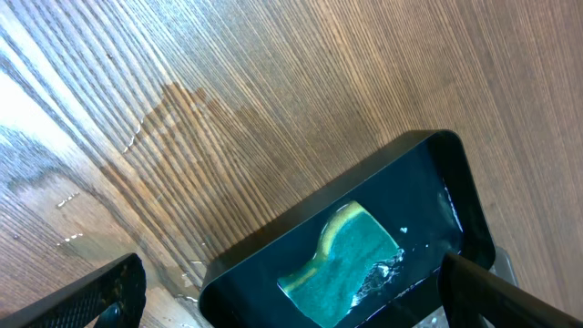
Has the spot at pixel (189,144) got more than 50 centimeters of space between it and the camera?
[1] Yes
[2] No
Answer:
2
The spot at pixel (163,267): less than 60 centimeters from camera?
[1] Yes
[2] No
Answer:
1
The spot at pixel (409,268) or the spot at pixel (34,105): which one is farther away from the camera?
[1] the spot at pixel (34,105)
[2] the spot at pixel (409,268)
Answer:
2
